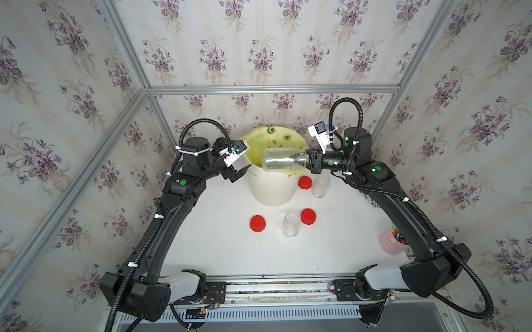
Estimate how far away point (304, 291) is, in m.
0.76
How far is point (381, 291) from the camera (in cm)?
74.7
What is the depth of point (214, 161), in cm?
58.9
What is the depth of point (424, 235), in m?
0.42
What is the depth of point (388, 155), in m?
1.08
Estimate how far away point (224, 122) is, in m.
1.14
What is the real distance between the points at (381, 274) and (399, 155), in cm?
67.0
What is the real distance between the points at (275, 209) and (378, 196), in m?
0.55
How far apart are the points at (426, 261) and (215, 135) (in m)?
1.07
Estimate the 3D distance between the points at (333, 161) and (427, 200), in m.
0.58
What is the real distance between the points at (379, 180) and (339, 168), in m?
0.12
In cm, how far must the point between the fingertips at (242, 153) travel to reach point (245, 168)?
7.7
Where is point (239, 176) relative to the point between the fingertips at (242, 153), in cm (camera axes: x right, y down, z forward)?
-0.2, 7.5, -6.5
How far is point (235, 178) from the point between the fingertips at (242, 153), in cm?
10.1
